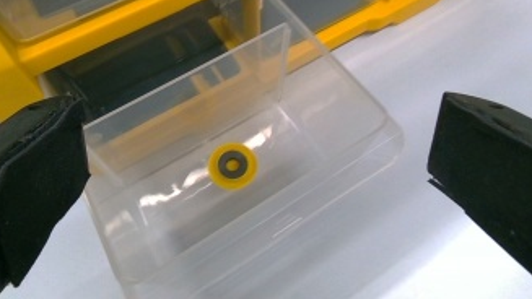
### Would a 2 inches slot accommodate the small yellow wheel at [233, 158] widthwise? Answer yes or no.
yes

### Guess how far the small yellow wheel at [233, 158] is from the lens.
8.8 inches

